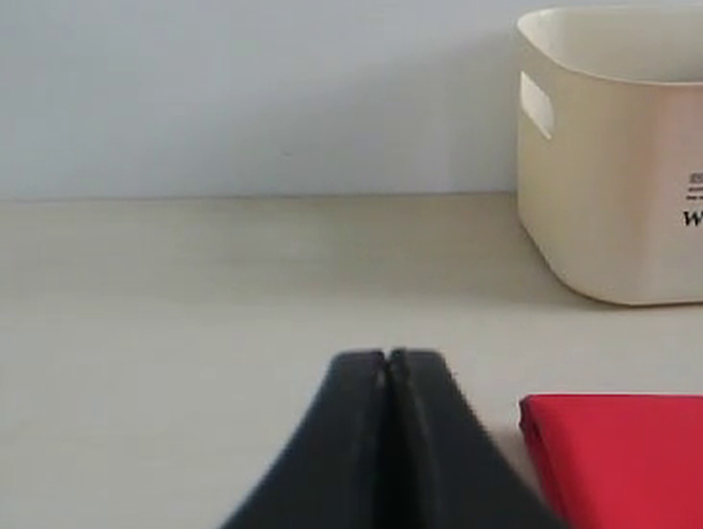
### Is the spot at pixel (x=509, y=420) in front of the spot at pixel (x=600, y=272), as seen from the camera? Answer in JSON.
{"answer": true}

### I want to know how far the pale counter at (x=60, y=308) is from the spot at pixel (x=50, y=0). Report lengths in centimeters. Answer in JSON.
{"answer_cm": 21.4}

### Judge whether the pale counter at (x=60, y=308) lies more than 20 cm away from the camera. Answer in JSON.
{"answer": true}

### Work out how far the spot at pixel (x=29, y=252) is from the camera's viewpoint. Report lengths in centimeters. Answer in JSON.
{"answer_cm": 63.8}

